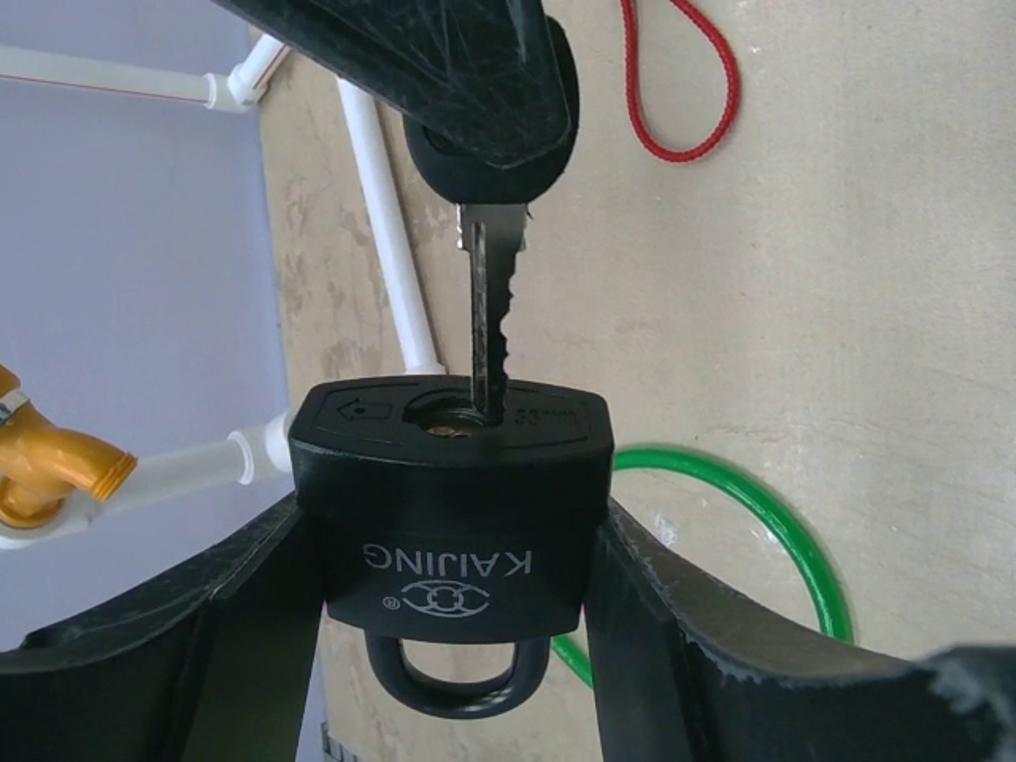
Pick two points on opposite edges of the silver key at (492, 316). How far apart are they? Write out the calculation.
True span: about 3.7 cm
Edge pixels: (492, 205), (492, 424)
Span in pixels = 424 - 205 = 219 px
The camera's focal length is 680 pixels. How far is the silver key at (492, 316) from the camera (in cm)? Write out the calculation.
Distance = focal length * true span / span in pixels = 680 * 3.7 / 219 = 11.5 cm
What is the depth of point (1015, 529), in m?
0.285
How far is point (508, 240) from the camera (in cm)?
10.8
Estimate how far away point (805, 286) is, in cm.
33.3
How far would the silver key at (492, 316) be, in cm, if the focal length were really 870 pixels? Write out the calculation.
Distance = focal length * true span / span in pixels = 870 * 3.7 / 219 = 14.7 cm
